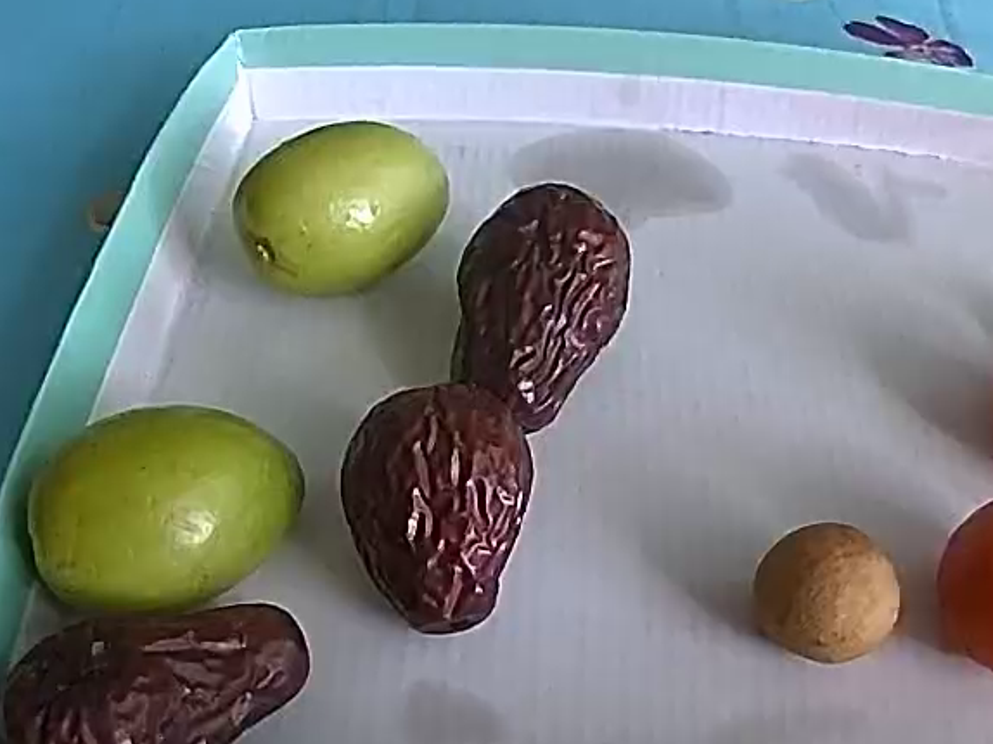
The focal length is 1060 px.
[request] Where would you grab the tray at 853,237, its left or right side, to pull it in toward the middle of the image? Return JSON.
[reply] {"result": "left"}
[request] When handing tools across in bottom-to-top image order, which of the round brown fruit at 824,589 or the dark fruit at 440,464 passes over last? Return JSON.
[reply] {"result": "the dark fruit"}
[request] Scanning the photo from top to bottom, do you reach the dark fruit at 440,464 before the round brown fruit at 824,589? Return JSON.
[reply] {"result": "yes"}
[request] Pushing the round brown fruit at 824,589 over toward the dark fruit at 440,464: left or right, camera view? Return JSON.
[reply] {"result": "left"}
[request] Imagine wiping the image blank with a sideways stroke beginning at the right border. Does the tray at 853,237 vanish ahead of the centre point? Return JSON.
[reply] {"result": "yes"}
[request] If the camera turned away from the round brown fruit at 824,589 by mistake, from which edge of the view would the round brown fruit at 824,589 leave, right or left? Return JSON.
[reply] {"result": "right"}
